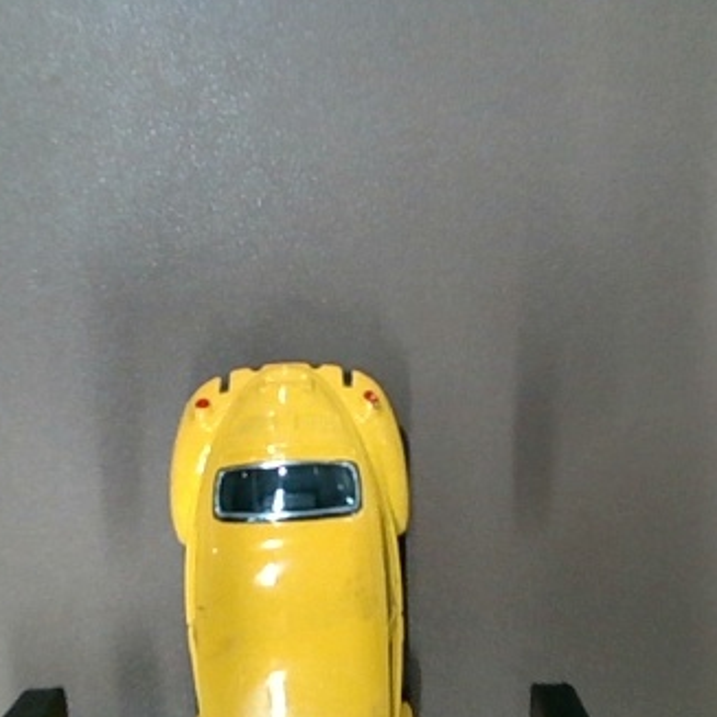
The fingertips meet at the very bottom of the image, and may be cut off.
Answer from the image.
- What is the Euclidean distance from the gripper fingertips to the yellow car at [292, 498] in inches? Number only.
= 1.6
